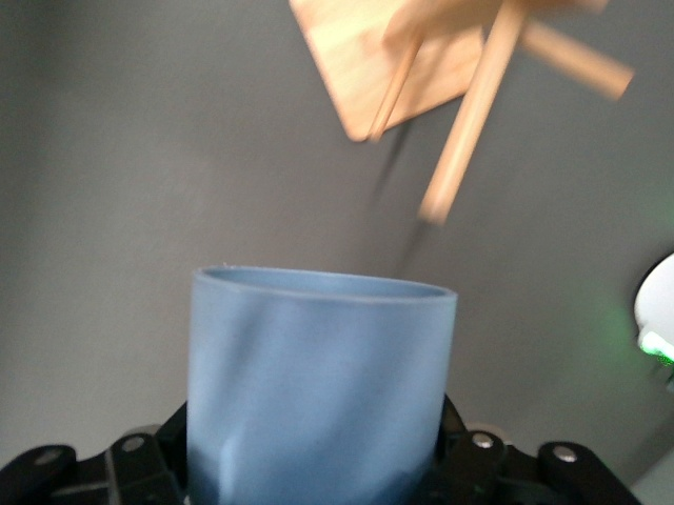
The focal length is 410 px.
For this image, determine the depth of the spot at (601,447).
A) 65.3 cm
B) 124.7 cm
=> A) 65.3 cm
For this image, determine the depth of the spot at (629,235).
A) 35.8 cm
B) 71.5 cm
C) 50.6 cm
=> C) 50.6 cm
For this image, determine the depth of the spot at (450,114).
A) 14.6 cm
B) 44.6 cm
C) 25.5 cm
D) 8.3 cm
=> B) 44.6 cm
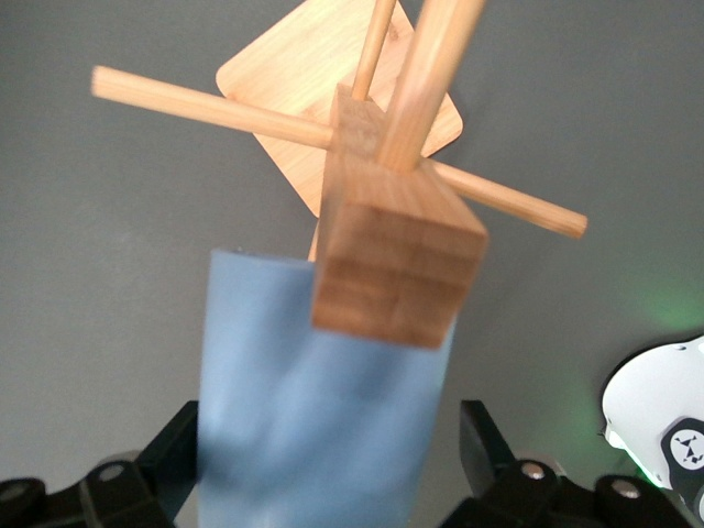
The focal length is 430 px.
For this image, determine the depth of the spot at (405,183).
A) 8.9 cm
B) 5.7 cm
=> A) 8.9 cm
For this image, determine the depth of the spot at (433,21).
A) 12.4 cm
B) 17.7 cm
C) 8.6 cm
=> C) 8.6 cm
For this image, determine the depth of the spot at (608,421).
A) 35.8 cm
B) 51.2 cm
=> B) 51.2 cm
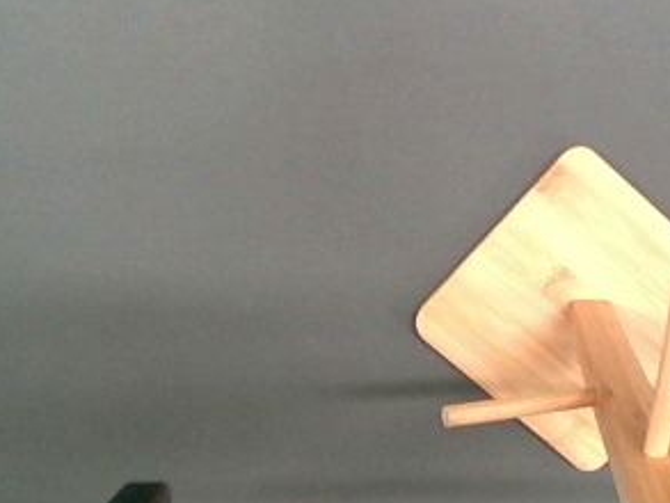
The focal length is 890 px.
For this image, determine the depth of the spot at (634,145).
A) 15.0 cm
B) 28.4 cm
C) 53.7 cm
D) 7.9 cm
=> C) 53.7 cm
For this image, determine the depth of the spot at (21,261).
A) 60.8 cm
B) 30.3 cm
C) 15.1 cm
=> A) 60.8 cm
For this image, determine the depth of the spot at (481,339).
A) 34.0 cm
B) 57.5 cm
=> B) 57.5 cm
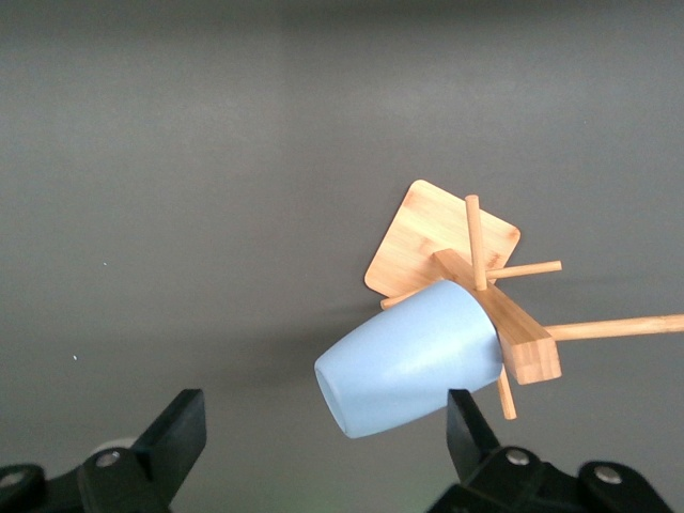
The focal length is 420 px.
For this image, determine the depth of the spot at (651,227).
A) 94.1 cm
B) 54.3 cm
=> B) 54.3 cm
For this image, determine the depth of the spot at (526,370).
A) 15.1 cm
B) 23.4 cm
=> B) 23.4 cm
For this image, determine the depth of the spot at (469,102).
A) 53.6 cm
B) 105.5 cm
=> A) 53.6 cm
